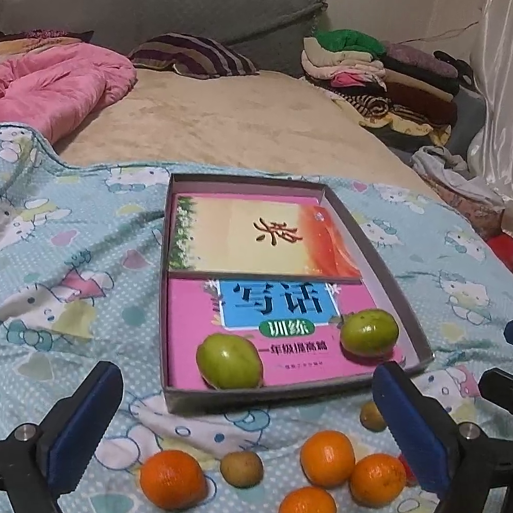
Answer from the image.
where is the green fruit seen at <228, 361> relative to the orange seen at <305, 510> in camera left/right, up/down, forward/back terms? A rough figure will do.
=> left 5 cm; up 9 cm; forward 5 cm
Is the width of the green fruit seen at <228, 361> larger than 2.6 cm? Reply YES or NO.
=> YES
